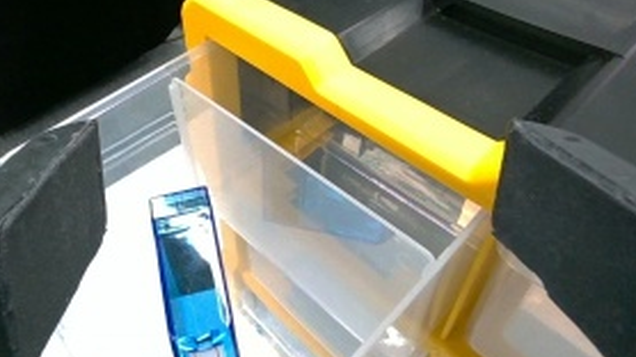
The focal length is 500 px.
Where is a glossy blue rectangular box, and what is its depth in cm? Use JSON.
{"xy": [193, 305], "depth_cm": 15.2}
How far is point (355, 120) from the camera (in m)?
0.150
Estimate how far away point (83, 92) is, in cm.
142.6
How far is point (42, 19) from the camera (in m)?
1.234
